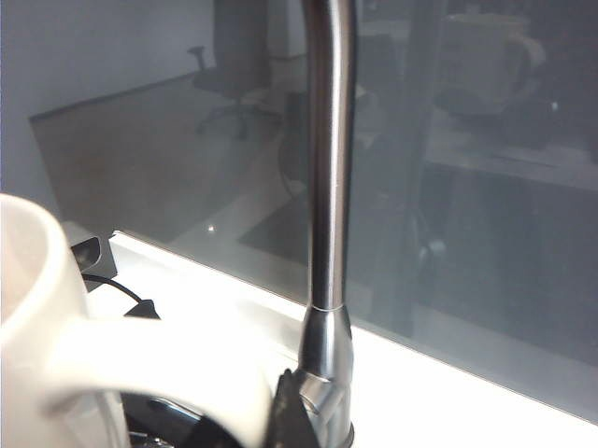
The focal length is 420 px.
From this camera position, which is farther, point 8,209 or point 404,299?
point 404,299

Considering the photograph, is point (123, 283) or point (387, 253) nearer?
point (387, 253)

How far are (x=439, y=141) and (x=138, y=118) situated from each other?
28.6cm

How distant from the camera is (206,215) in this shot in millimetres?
422

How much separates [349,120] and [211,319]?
0.326 m

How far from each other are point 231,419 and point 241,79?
0.951 ft

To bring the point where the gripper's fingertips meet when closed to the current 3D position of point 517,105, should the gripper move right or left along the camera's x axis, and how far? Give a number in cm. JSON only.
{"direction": "right", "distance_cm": 12.5}

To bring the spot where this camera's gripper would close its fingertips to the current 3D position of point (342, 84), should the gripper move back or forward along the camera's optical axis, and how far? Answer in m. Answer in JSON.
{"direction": "forward", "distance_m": 0.109}

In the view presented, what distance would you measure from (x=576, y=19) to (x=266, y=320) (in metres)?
0.336

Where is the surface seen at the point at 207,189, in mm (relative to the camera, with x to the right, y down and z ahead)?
(-92, -32, 404)

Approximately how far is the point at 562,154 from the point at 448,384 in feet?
0.634

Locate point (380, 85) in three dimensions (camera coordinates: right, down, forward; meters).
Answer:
(0.048, -0.087, 0.270)

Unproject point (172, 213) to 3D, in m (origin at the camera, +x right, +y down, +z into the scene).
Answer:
(-0.140, -0.010, 0.451)

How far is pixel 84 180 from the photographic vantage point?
1.682ft

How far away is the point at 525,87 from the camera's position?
0.747ft

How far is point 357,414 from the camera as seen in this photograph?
14.54 inches

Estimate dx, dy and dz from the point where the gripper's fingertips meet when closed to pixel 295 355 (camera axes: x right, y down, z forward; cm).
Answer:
(0.1, 8.9, 30.8)

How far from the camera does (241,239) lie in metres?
0.410

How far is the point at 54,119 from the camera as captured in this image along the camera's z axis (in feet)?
1.600

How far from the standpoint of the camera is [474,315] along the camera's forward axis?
308 mm

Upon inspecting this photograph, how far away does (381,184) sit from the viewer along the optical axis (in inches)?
11.88

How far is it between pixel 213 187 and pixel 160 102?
0.088m

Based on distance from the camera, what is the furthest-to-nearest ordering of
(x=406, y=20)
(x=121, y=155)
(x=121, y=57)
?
(x=121, y=155)
(x=121, y=57)
(x=406, y=20)

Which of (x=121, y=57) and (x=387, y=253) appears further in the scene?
(x=121, y=57)

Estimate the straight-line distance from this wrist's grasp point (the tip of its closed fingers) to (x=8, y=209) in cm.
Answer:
7.2

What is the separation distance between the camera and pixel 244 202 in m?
0.384

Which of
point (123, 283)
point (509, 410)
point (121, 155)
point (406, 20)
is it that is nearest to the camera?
point (406, 20)
